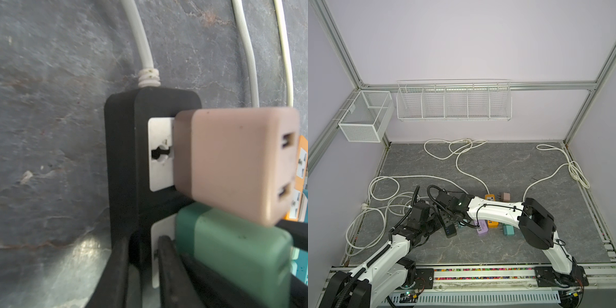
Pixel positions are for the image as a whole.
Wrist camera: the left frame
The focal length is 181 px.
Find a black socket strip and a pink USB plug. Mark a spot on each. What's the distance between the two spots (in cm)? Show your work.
Black socket strip: at (123, 159), depth ≈ 9.1 cm
Pink USB plug: at (235, 163), depth ≈ 6.7 cm
Offset in the image plane ≈ 4.4 cm
Depth offset = 9.1 − 6.7 = 2.4 cm
Total distance = √(offset in the image plane² + depth offset²) = √(4.4² + 2.4²) = 5.0 cm
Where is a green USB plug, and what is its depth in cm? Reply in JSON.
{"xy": [233, 252], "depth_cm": 7.4}
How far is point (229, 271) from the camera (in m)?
0.08
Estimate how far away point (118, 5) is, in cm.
10.5
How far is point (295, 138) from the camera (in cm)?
6.7
